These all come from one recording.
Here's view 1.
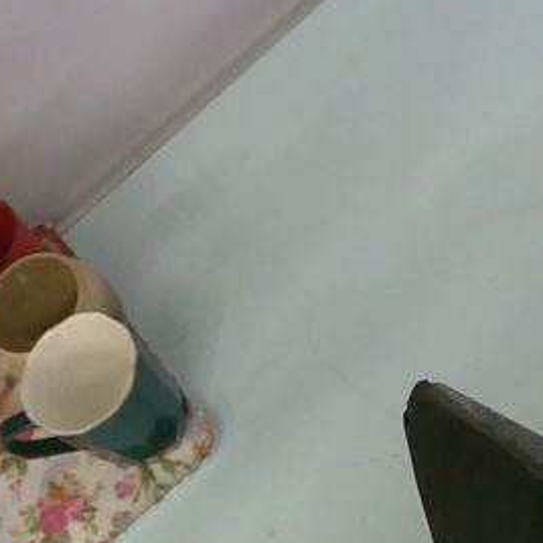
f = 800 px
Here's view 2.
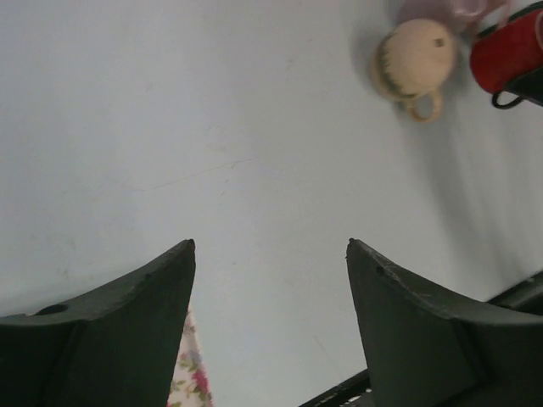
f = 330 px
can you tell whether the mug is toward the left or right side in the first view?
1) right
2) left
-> 2
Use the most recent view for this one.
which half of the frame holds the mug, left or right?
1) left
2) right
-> 2
